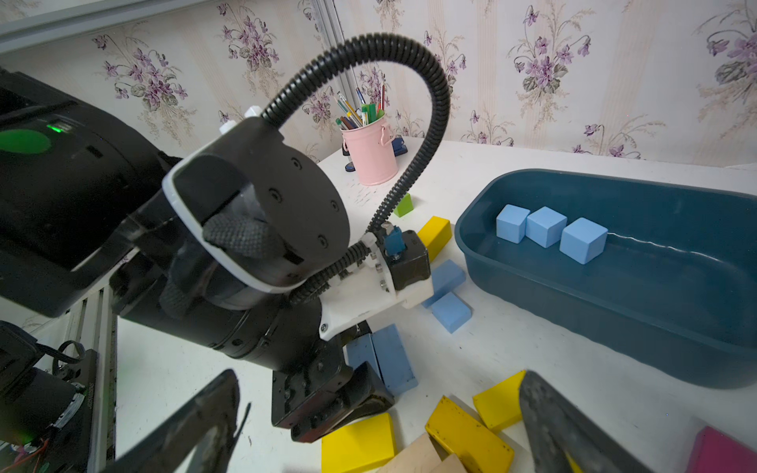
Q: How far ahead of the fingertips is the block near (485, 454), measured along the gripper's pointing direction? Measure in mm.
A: Roughly 43 mm
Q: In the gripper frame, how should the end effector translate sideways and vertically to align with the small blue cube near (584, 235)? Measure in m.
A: Right by 0.218 m, down by 0.041 m
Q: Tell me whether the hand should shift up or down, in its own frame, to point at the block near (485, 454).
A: Down
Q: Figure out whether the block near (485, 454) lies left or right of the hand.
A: Right
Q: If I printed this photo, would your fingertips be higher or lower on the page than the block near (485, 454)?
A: Higher
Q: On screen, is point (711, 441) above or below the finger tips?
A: Below
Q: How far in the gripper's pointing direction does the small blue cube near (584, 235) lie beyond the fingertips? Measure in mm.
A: Roughly 196 mm
